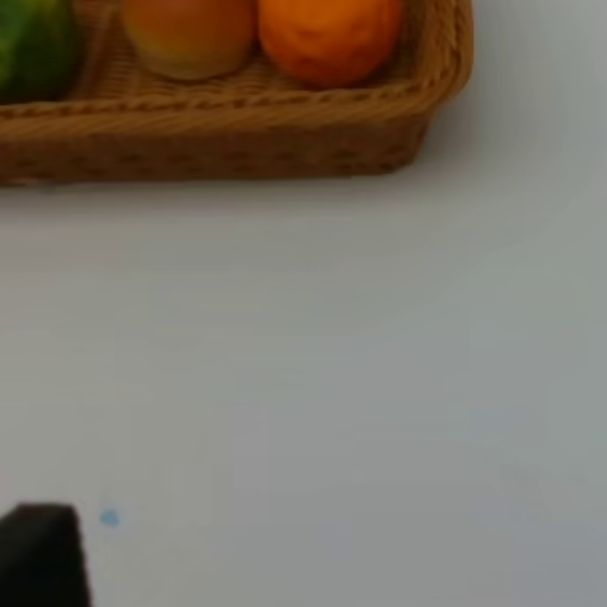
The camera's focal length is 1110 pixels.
Q: Relative to the gripper, how far over to the left or right is the tan basket at (156,132)? Reply in plain English.
A: It comes to 14.0 centimetres to the left.
Q: In gripper-forward terms, how far away is the tan basket at (156,132) from the tips? Reply in plain English.
A: 37.8 centimetres ahead.
